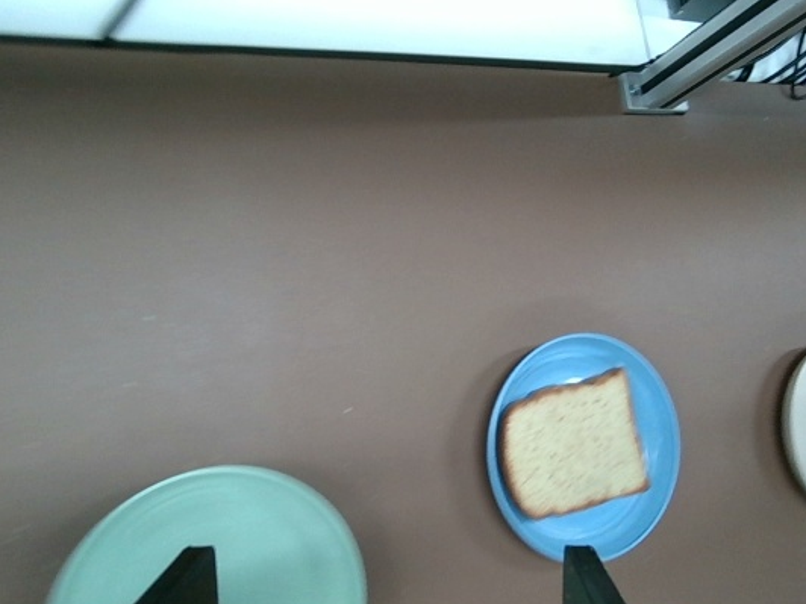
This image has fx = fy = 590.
Question: Were the photo reflected across its horizontal midline, where would the blue plate seen at (614, 526) end up, right or left?
1: left
2: right
Answer: 2

Question: If the goal is to get the blue plate seen at (614, 526) nearer the photo's vertical midline, should I tap its left or right side?
1: right
2: left
Answer: 1

